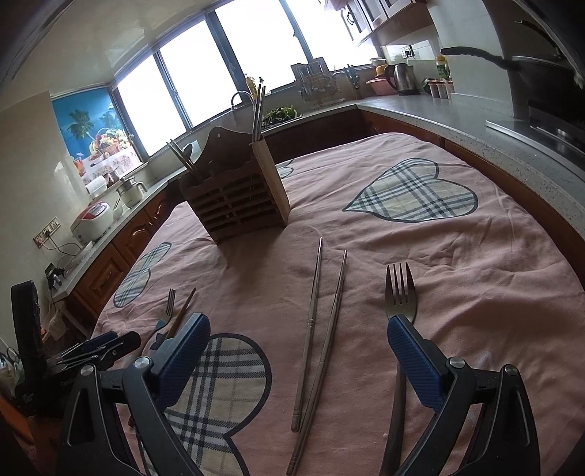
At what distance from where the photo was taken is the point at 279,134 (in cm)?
125.6

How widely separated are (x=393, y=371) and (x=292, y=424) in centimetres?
8.3

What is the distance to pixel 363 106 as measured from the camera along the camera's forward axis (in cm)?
97.6

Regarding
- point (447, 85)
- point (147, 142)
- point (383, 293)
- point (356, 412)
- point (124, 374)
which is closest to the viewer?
point (124, 374)

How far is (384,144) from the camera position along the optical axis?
0.49 metres

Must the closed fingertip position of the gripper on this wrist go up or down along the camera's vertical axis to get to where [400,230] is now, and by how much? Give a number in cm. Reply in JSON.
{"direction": "up", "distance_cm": 6.0}

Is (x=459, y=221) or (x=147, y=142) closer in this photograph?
(x=459, y=221)

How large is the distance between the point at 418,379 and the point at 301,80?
1791mm

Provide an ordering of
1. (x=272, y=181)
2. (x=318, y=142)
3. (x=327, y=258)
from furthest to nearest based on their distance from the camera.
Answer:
1. (x=318, y=142)
2. (x=272, y=181)
3. (x=327, y=258)

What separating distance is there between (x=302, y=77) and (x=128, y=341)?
1.78 m

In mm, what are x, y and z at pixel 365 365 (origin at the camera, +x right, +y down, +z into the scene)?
(52, 86, 150)

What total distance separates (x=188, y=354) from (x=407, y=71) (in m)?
1.58

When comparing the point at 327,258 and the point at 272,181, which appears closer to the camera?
the point at 327,258

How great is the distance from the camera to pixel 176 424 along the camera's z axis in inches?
5.76

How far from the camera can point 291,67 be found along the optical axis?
1339 mm

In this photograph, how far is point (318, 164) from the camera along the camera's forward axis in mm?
525

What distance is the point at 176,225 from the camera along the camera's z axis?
0.57 metres

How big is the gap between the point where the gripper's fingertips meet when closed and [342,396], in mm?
76

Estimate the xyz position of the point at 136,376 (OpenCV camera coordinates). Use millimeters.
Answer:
(-57, 44, 55)

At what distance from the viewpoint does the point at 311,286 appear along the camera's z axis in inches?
9.27

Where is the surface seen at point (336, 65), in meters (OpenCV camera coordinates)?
(0.345, -1.616, 1.442)

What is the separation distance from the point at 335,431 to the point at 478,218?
0.26 meters

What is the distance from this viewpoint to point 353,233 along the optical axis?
0.28 m

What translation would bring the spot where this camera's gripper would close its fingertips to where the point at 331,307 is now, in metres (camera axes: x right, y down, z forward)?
(0.031, 0.015, 0.075)

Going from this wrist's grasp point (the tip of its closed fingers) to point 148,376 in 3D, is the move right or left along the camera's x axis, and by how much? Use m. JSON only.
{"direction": "left", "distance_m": 0.055}

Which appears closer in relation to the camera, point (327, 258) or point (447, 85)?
point (327, 258)

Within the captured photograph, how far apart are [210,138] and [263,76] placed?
1829 millimetres
